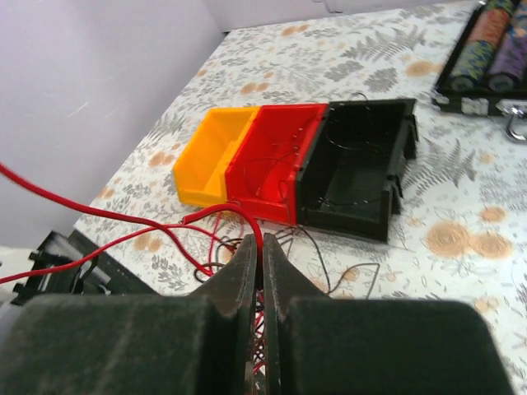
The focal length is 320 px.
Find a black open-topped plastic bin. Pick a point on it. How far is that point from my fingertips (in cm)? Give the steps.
Where the fingertips would meet: pixel (260, 242), depth ~ 14.9 cm
Black open-topped plastic bin: pixel (350, 173), depth ~ 47.3 cm
Forward = object depth - fingertip depth = 47.3 - 14.9 = 32.4 cm
Right of the fingertips ~ 12.8 cm
Down from the fingertips ~ -6.0 cm
Distance = sqrt(forward**2 + right**2 + down**2) = sqrt(32.4**2 + 12.8**2 + (-6.0)**2) = 35.3 cm
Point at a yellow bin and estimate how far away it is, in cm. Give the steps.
Position in the image: (200, 168)
Opposite edges: (192, 204), (227, 108)
Size in pixels = sqrt((227 - 192)**2 + (204 - 108)**2) = 102 px
Real size ~ 18.2 cm
Distance = focal length * real size / size in pixels = 320 * 18.2 / 102 = 57.1 cm
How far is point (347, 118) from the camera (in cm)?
45.7
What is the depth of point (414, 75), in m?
0.530
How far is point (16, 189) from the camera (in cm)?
69.5
